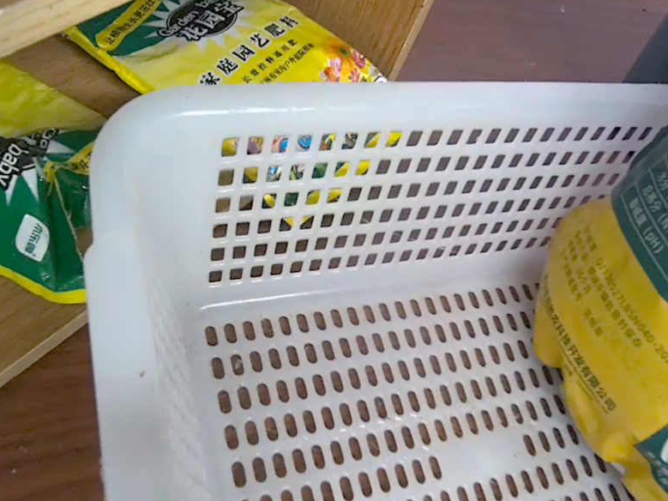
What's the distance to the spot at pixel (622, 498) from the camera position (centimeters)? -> 30.1 centimeters
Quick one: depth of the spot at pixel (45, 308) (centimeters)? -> 24.3 centimeters
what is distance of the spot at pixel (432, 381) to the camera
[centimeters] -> 30.3 centimeters
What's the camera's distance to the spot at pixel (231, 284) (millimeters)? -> 276 millimeters
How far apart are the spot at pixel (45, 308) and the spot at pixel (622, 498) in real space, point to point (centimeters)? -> 29.1 centimeters
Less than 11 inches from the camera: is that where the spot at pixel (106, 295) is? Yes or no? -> yes
